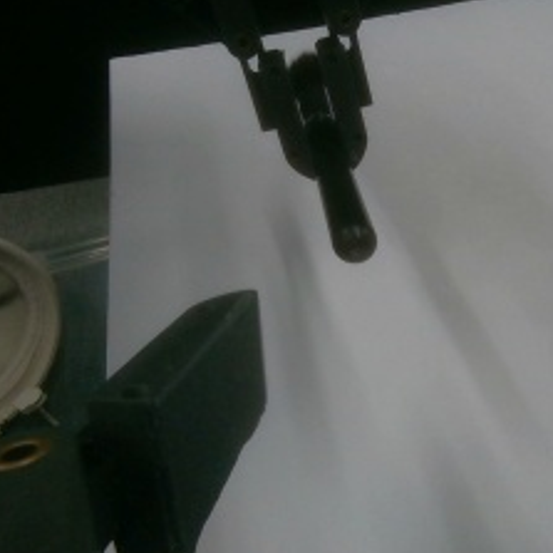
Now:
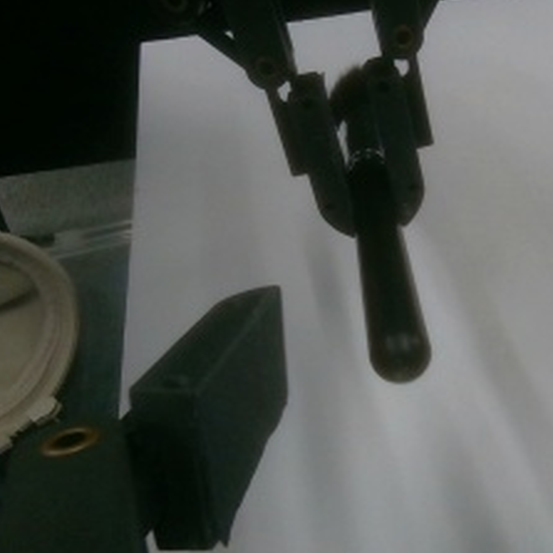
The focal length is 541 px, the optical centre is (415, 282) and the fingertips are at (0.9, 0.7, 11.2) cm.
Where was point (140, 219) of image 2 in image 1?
[117, 220]
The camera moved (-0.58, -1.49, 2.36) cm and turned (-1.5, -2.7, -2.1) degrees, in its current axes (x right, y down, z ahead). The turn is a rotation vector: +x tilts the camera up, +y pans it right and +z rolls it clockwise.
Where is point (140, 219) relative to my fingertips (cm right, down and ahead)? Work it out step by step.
In image 1: (117, 220)
Lens distortion: small
With the camera's turn undone = (117, 220) rotated by (1.5, 2.7, 2.1) degrees = (151, 197)
Parallax in y = 197 - 219 = -22 px
Pixels from centre = 197 - 282 = -85 px
Depth = (focal length · move down - pixels from centre · move ahead) / parallax = (541 · (-1.49) - (-85) · 2.36) / (-22) = (-806.09 - (-200.6)) / (-22) = -605.49 / (-22) = 27.5 cm
Right of the camera = (x - centre x) · depth / focal length = (140 - 415) · 27.5 / 541 = -14.0 cm
Down from the camera = (y - centre y) · depth / focal length = (219 - 282) · 27.5 / 541 = -3.2 cm
From the fingertips = (right, down, depth) - fingertips = (-14.0, -3.2, 27.5) - (0.9, 0.7, 11.2) = (-14.9, -3.9, 16.3) cm
Is that point where the fingertips would close? no
